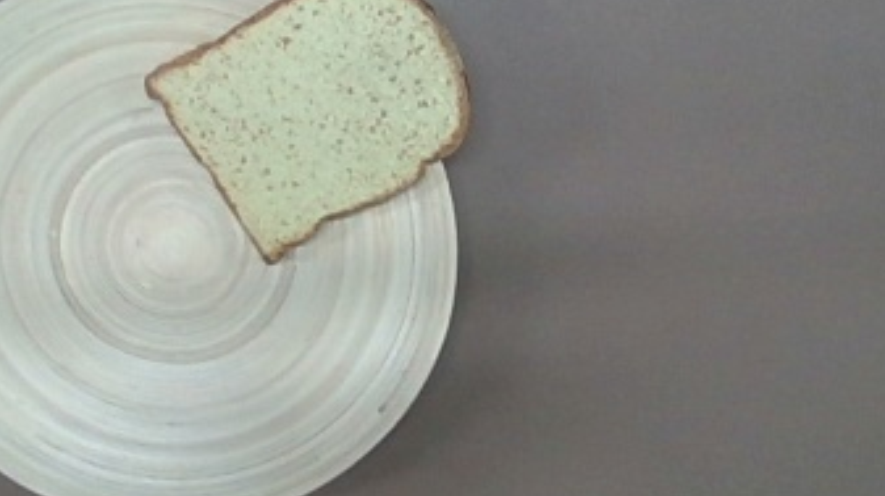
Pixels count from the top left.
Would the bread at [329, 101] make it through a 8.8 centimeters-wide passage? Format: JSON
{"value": false}

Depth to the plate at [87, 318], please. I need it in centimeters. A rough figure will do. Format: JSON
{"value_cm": 56}

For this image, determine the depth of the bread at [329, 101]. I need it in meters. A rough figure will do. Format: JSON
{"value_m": 0.49}

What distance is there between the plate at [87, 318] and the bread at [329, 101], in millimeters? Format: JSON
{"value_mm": 186}

